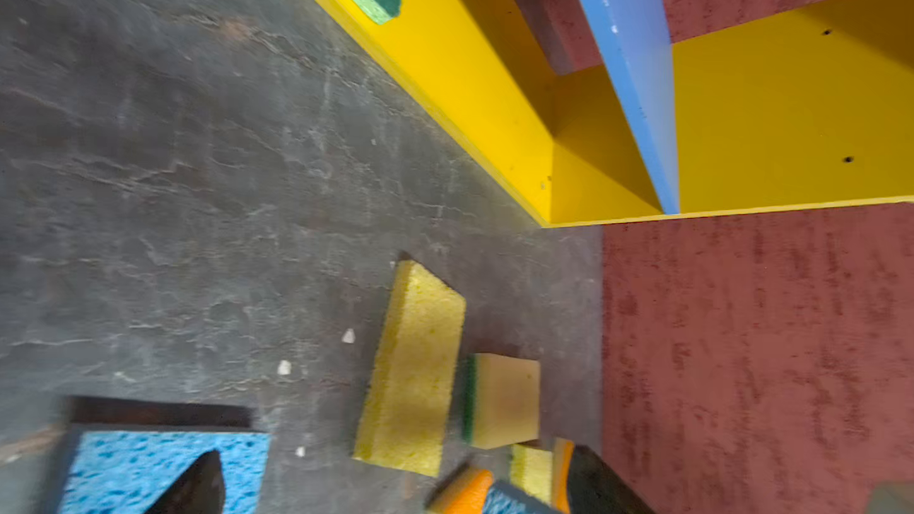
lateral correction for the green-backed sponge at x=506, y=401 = right
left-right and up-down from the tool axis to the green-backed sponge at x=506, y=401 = 0.10 metres to the right / 0.21 metres down
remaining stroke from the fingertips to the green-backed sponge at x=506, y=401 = 0.21 metres
